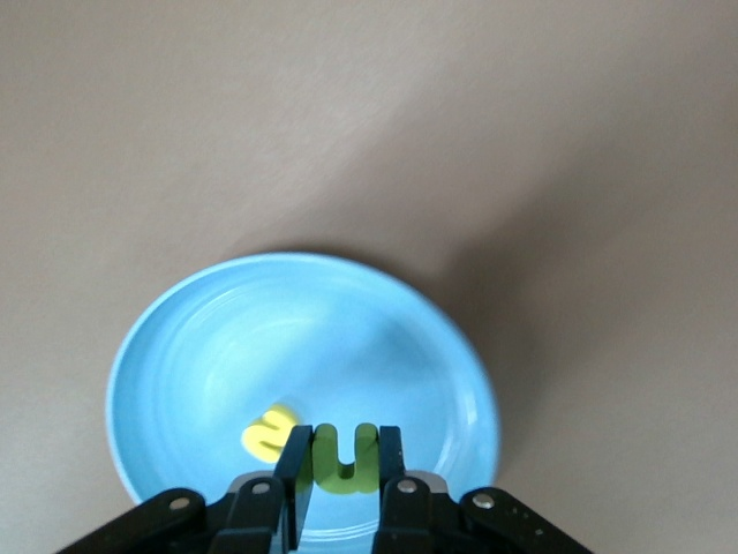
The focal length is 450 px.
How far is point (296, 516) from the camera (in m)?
0.131
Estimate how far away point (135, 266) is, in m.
0.230
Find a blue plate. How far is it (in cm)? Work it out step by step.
Position in the image: (324, 337)
Endpoints: (110, 379), (485, 372)
Apparent size = √((485 − 110)² + (379 − 372)²) = 375 px
Real size ≈ 18.2 cm
Depth = focal length × real size ÷ apparent size = 450 × 18.2 ÷ 375 = 21.8 cm
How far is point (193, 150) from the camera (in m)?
0.213
